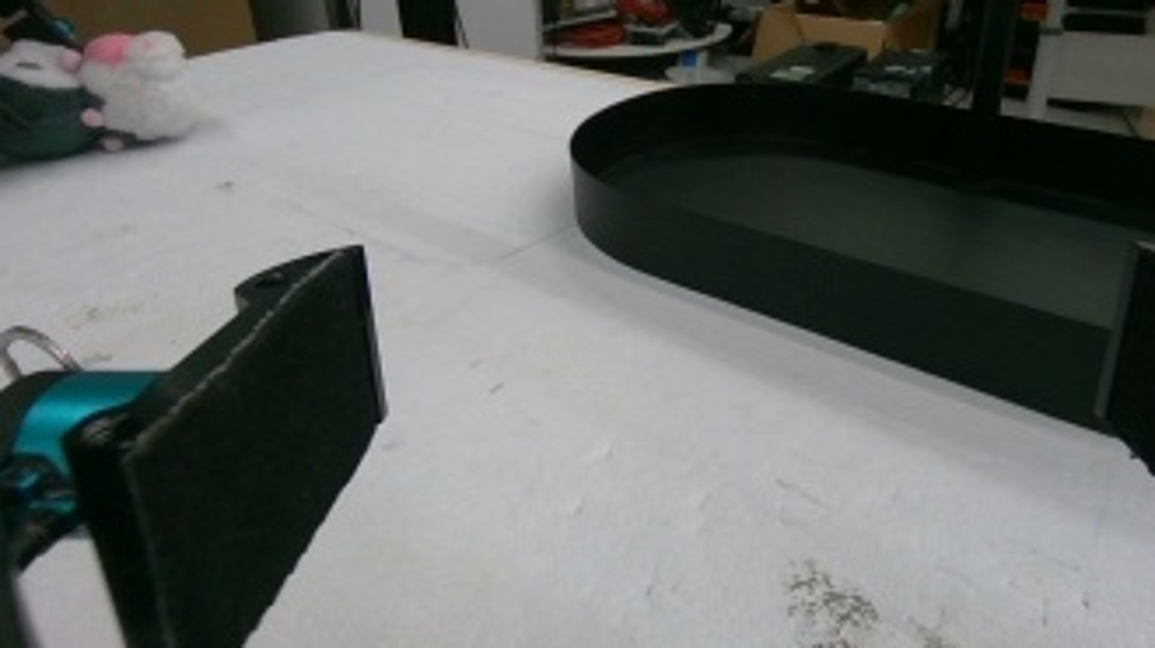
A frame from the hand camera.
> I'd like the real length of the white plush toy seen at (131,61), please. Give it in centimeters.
6 cm
